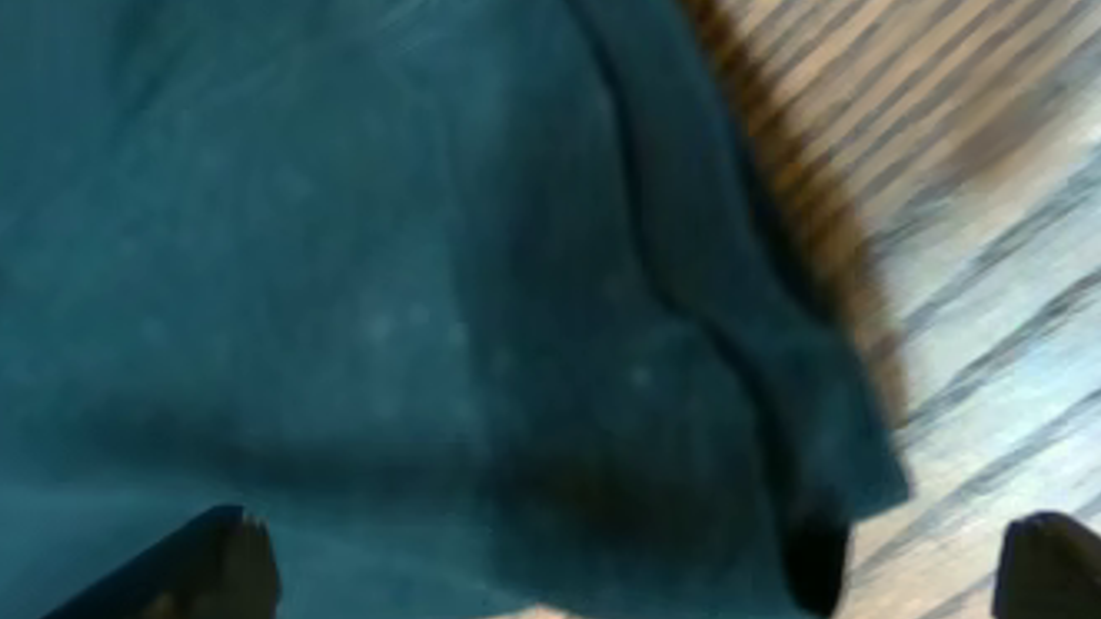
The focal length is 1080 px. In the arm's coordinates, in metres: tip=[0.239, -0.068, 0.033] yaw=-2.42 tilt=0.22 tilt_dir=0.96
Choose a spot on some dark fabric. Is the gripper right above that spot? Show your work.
Dark fabric: pixel (164, 181)
Spot straight below the gripper: (706, 306)
Error right in the picture ≈ -0.076 m
Error up in the picture ≈ 0.007 m
Picture right, in the arm's axes = (cos(yaw), sin(yaw)) = (cos(-2.42), sin(-2.42)) = (-0.751, -0.661)
Picture up, in the arm's axes = (-sin(yaw), cos(yaw)) = (0.661, -0.751)
Move = error right × picture right + error up × picture up = -0.076 × (-0.751, -0.661) + 0.007 × (0.661, -0.751) = (0.062, 0.045) m
New position = tip + move = (0.239, -0.068) + (0.062, 0.045) = (0.301, -0.023) m
Distance to move = √(0.062² + 0.045²) = 0.077 m
Lined up (within 0.02 m)? 0.077 ≥ 0.02, so no
